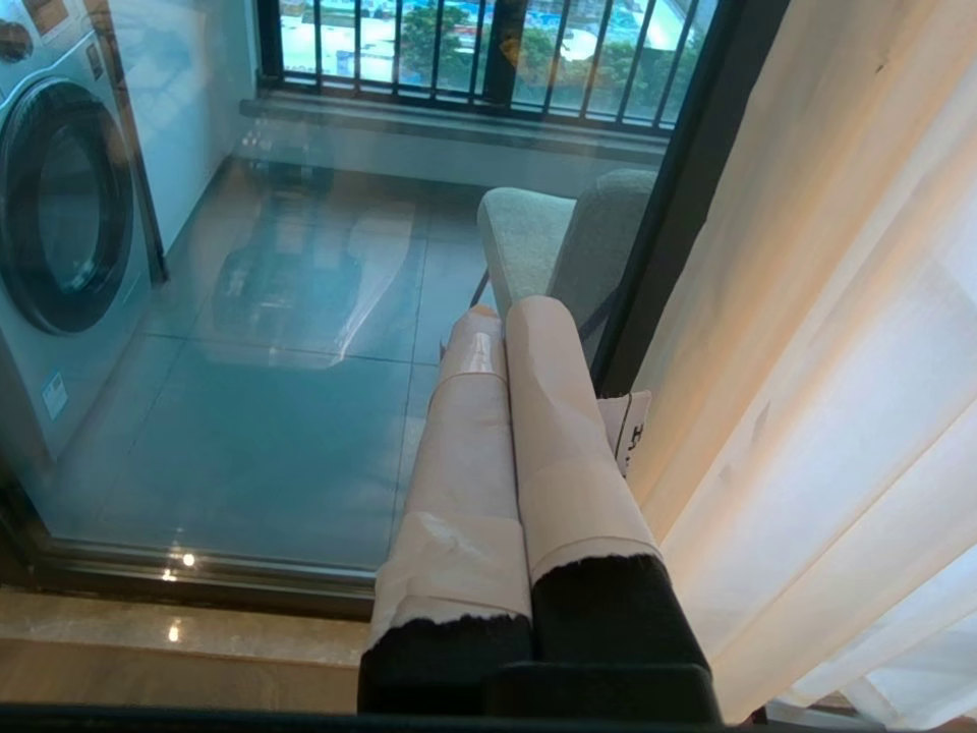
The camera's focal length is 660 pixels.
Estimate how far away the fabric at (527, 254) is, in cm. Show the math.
Physical size ≈ 8.6 cm
Edge pixels: (483, 240), (555, 264)
Size in pixels = √((555 - 483)² + (264 - 240)²) = 76 px
Distance = focal length × physical size / size in pixels = 660 × 8.6 / 76 = 74.7 cm
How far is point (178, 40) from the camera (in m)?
0.602
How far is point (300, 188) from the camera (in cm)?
69.6
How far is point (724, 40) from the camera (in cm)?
52.7
